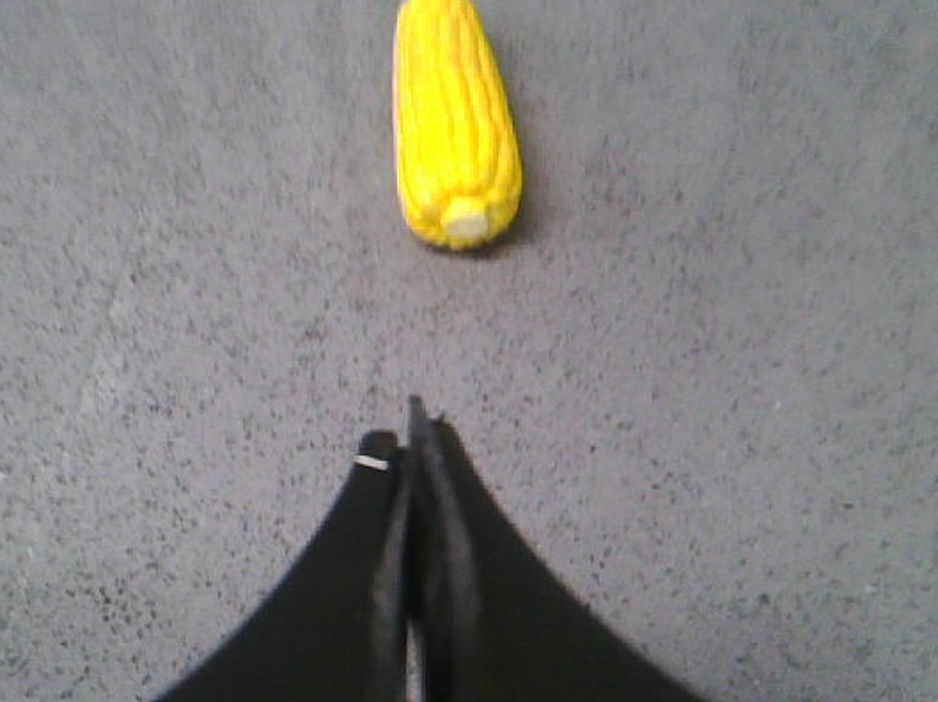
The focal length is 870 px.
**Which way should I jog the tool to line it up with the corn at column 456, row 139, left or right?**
Right

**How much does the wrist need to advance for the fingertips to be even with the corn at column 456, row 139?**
9.5 in

